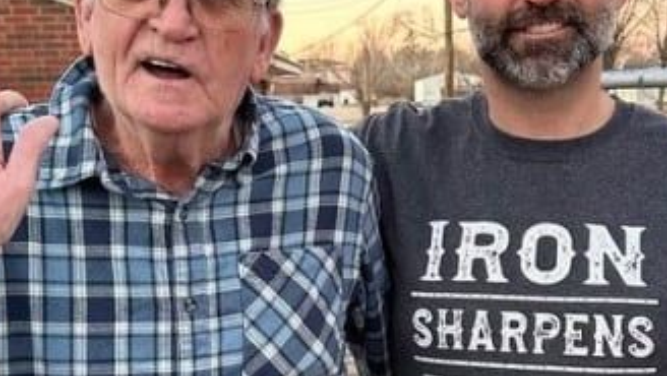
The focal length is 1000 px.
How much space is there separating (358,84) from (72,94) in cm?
6438

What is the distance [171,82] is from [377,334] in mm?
646

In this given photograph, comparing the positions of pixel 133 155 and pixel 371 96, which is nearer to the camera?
pixel 133 155

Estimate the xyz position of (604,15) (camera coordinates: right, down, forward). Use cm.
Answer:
(49, -31, 179)

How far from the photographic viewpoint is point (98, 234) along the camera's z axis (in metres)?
1.60

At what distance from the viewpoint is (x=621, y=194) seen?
1.73 meters

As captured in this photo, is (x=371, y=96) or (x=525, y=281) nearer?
(x=525, y=281)

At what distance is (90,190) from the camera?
161cm

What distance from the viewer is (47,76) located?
9770 millimetres

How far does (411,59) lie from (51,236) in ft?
244

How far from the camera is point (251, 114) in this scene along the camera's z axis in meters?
1.79

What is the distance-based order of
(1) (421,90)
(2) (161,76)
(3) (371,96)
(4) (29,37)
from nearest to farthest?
1. (2) (161,76)
2. (4) (29,37)
3. (1) (421,90)
4. (3) (371,96)

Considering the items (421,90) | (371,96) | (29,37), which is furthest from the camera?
(371,96)

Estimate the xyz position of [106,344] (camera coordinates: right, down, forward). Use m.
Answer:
(-0.35, 0.24, 1.56)

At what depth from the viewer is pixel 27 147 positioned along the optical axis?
1.37 meters

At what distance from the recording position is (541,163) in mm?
1757

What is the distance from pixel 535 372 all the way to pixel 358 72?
66.5 meters

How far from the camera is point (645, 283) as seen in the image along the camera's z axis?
1.67m

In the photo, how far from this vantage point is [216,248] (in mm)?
1631

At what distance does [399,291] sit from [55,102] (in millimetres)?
686

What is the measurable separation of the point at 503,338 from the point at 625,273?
0.23 meters

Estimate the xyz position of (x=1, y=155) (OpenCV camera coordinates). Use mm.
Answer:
(-451, -44, 1381)
